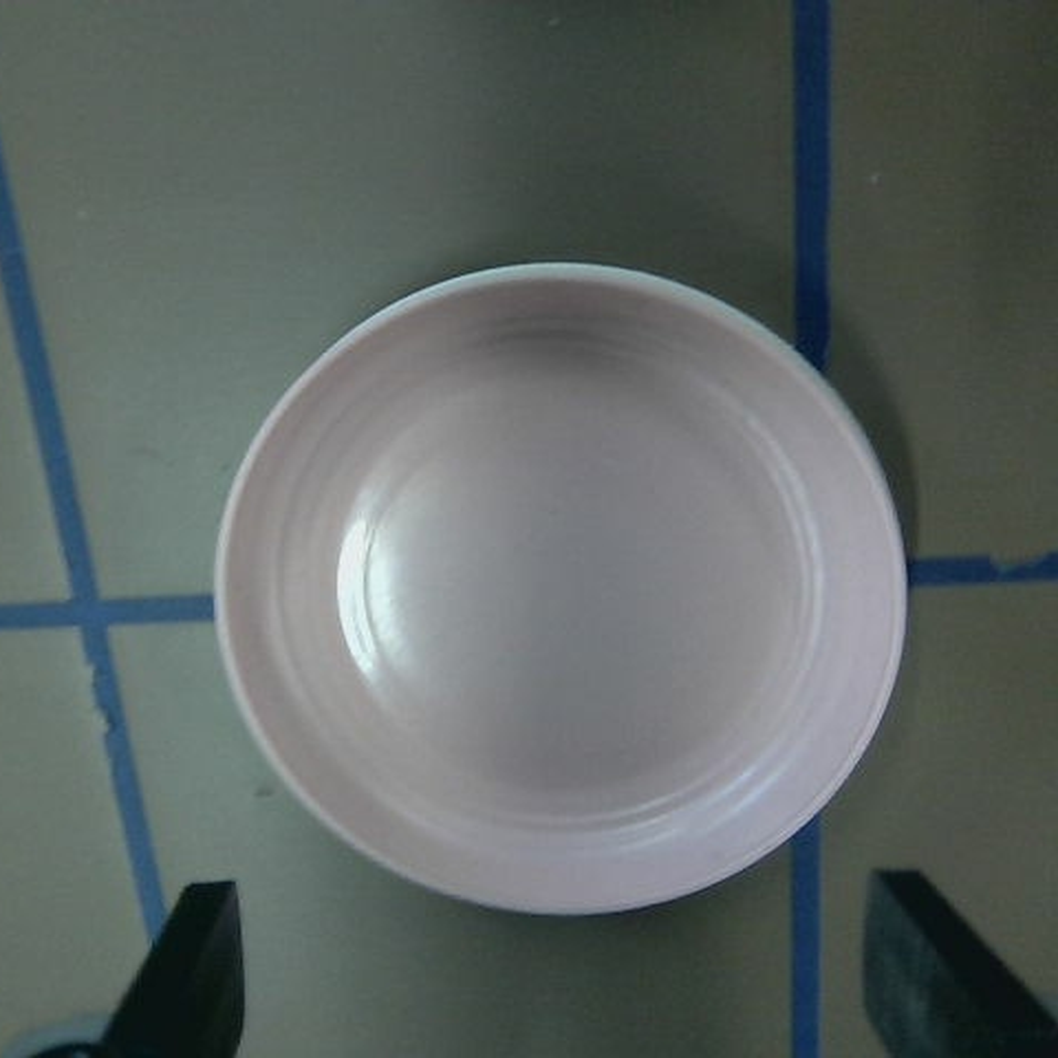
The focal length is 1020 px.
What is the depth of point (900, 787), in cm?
34.7
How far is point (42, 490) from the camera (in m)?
0.343
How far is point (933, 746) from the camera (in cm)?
34.1
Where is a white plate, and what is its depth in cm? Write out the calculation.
Pixel: (560, 574)
Endpoints: (326, 354), (796, 825)
Size in the image = sqrt((796 - 326)^2 + (825 - 354)^2) = 665 px
Physical size: about 20.3 cm
Depth = focal length * physical size / size in the image = 1020 * 20.3 / 665 = 31.1 cm
